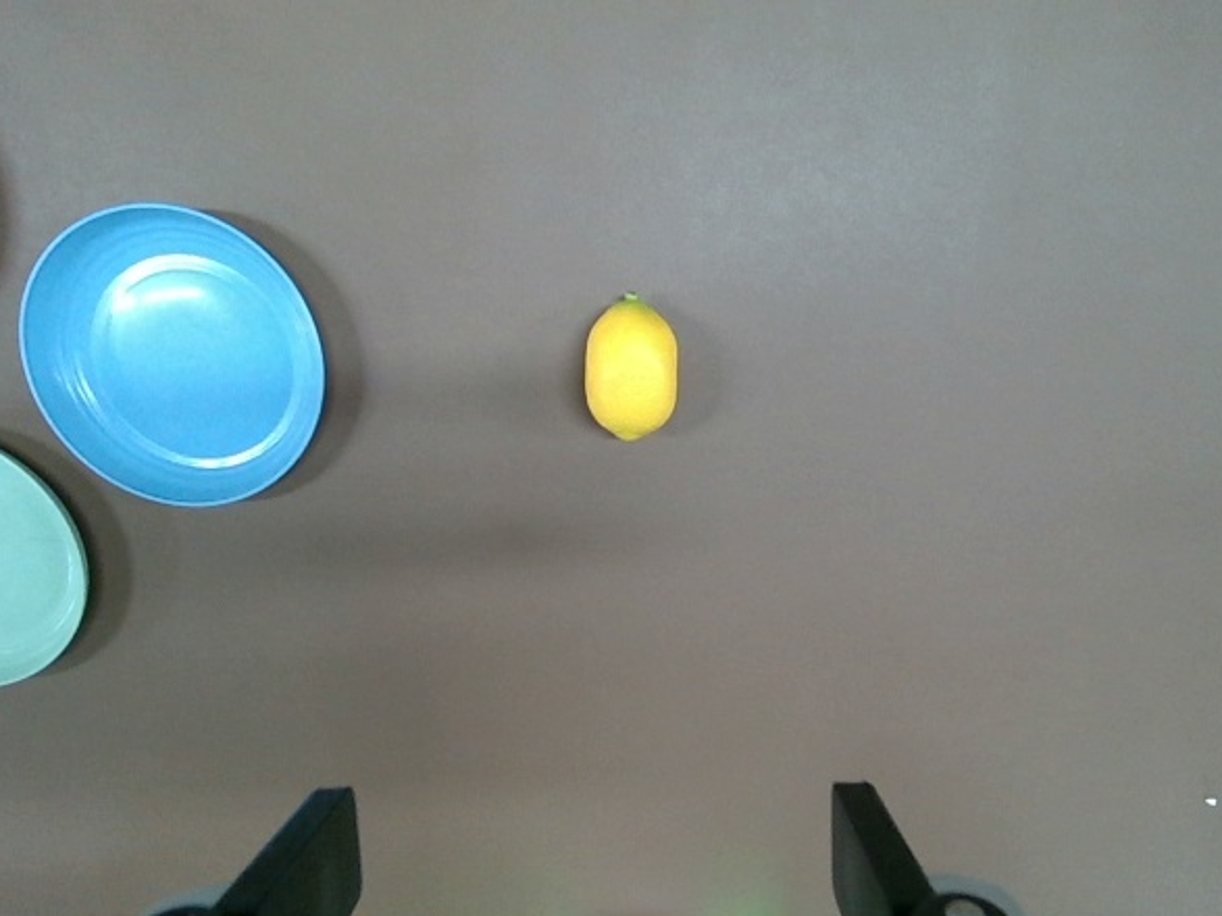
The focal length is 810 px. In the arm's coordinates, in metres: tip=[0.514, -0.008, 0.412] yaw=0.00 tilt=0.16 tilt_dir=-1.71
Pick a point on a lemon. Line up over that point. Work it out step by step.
Lemon: at (633, 344)
Where the gripper would land: (640, 436)
Gap right in the image ~ -0.003 m
Gap up in the image ~ 0.061 m
Image right, in the arm's axes = (cos(yaw), sin(yaw)) = (cos(0.00), sin(0.00)) = (1.000, 0.000)
Image up, in the arm's axes = (-sin(yaw), cos(yaw)) = (0.000, 1.000)
Move = gap right * image right + gap up * image up = -0.003 * (1.000, 0.000) + 0.061 * (0.000, 1.000) = (-0.003, 0.061) m
Target = tip + move = (0.514, -0.008) + (-0.003, 0.061) = (0.511, 0.053) m
Distance to move = sqrt((-0.003)**2 + 0.061**2) = 0.061 m
Lined up before the move (within 0.02 m)? 0.061 >= 0.02, so no
